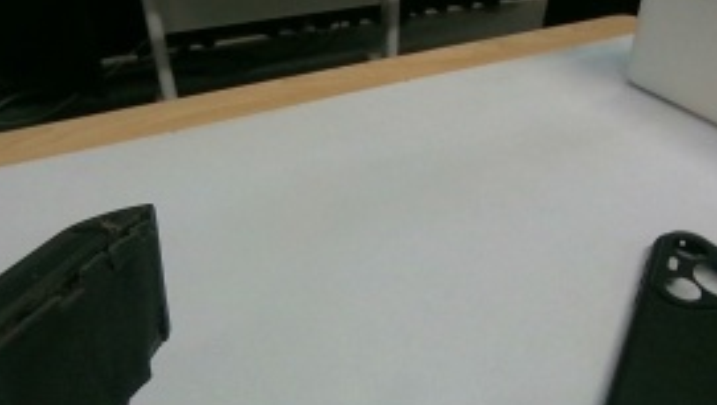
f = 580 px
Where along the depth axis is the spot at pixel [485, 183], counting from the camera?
0.37 metres.

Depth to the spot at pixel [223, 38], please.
2.18 metres.

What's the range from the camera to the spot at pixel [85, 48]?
1.59 metres.

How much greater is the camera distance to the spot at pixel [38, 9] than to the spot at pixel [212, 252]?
1.24 metres.

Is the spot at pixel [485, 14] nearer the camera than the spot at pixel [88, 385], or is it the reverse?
The spot at pixel [88, 385].

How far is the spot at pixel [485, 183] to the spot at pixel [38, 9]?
1.58 metres.

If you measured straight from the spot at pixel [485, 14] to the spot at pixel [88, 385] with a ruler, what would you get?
2.80 metres.

